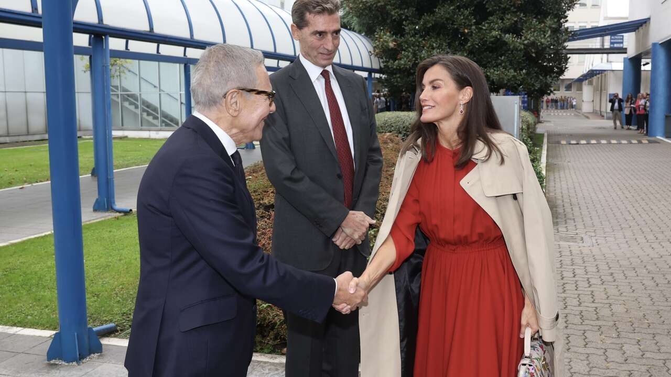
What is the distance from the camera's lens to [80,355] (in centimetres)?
491

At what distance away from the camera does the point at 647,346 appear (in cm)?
559

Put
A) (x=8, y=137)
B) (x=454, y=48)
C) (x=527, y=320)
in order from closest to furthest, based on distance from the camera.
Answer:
(x=527, y=320) → (x=454, y=48) → (x=8, y=137)

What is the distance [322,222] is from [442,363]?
928 mm

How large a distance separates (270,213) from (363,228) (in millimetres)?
4811

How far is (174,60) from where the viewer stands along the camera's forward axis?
48.6 ft

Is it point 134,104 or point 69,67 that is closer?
point 69,67

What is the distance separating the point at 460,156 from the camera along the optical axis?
3.23m

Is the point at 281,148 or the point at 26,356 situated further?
the point at 26,356

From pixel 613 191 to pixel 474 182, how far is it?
12.5 metres

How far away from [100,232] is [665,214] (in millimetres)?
9019

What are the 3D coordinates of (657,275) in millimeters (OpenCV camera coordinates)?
(3657, 987, 7918)

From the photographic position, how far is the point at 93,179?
52.7 feet

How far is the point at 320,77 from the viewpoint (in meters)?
3.83

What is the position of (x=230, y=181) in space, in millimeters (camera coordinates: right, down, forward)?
(-371, -23, 2459)

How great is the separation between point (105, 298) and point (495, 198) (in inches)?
187

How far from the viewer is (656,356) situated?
5.34 meters

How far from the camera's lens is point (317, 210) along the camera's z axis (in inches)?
141

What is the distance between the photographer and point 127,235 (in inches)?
388

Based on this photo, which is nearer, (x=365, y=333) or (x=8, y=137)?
(x=365, y=333)

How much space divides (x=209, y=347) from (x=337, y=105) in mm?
1748

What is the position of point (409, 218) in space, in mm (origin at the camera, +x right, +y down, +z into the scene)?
(363, 145, 3410)

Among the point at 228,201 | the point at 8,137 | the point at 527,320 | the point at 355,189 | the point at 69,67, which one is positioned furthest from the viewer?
the point at 8,137
